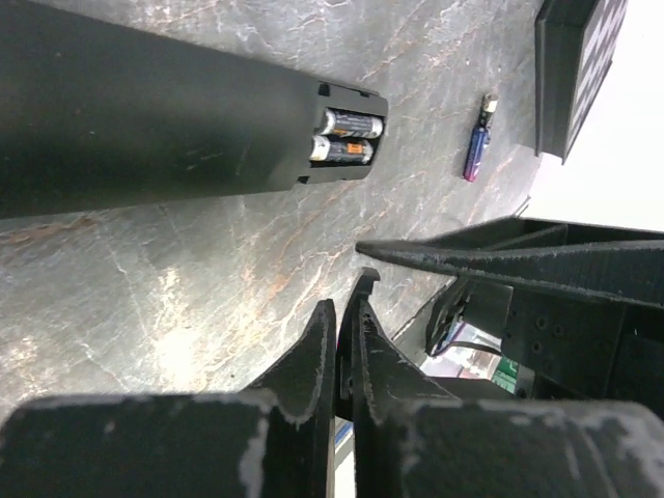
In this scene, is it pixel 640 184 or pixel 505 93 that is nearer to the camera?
pixel 505 93

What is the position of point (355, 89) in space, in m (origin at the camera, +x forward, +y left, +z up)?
(0.171, -0.009, 0.061)

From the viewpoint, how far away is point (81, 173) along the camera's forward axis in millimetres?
91

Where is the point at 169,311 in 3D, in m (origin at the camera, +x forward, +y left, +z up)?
(0.148, 0.053, -0.020)

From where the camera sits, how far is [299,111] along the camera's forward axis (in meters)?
0.138

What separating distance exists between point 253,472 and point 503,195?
0.562 m

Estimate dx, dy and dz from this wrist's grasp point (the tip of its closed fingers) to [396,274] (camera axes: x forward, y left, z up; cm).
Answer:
(17.4, -4.3, 0.1)

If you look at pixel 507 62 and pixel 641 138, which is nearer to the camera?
pixel 507 62

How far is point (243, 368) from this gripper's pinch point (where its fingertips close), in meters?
0.076

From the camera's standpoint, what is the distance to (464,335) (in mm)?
551

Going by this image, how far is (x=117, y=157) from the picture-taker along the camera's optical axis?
95 mm

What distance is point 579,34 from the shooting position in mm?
344

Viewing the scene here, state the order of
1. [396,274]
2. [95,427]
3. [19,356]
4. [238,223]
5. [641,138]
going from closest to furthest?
1. [95,427]
2. [19,356]
3. [238,223]
4. [396,274]
5. [641,138]

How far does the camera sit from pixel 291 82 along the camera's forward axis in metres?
0.131

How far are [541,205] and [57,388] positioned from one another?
768 millimetres

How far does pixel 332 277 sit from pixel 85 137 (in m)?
0.161

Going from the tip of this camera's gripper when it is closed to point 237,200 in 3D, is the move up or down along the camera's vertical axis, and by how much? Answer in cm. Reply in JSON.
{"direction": "up", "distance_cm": 3.5}

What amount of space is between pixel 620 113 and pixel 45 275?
74.8 cm

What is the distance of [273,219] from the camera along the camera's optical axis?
0.569 ft

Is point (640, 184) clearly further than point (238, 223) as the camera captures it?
Yes

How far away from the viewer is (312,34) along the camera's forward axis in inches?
5.84

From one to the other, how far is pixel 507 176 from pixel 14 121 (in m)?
0.512

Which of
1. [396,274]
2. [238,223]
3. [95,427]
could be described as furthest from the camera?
[396,274]

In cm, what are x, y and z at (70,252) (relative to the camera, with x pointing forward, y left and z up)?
(11.1, 6.3, -0.1)

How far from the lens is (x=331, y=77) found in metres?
0.166

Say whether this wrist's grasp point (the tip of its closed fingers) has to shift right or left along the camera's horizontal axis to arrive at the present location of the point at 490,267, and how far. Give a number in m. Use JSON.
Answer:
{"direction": "right", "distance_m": 0.044}

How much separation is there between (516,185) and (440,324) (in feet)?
0.775
